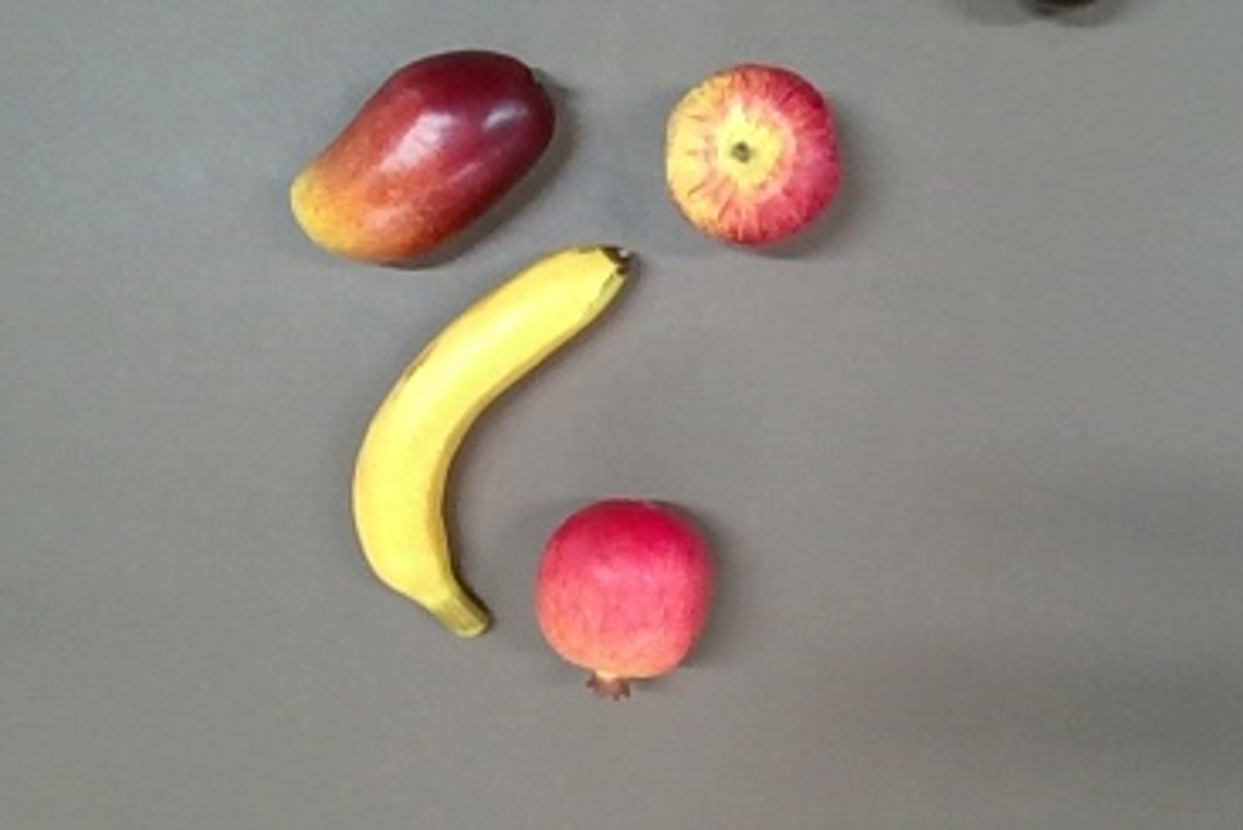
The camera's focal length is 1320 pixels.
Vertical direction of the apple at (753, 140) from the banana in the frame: up
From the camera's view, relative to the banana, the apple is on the right.
